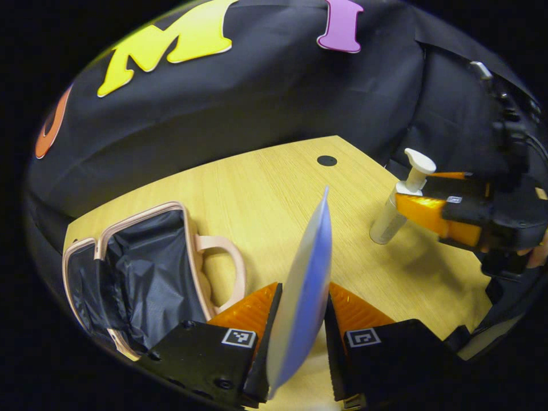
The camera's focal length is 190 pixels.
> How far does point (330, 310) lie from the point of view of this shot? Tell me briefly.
8.6 cm, roughly.
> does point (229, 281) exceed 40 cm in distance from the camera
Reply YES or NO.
NO
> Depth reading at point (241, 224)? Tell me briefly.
Approximately 32.3 cm.
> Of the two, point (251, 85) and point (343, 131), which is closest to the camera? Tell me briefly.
Point (251, 85) is the nearer one.
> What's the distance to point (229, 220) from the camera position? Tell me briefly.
Close to 33.2 cm.
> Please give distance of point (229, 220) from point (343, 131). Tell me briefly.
~52.3 cm
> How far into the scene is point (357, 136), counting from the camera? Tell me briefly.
The depth is 60.3 cm.
